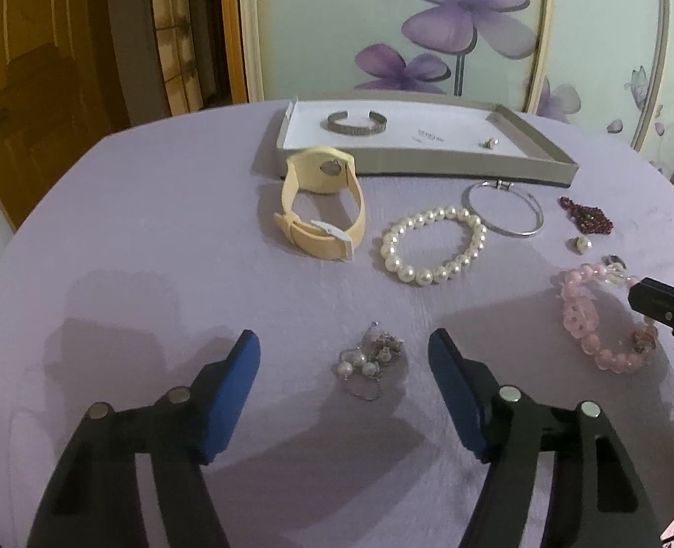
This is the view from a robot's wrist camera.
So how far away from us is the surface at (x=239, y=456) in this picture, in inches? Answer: 4.0 in
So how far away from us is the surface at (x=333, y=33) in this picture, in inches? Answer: 22.0 in
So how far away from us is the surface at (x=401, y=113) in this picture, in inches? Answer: 13.4 in
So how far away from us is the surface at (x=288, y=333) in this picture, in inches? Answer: 5.6 in
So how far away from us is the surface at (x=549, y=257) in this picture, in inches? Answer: 6.8 in
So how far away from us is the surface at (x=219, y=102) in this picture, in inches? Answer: 113.0 in
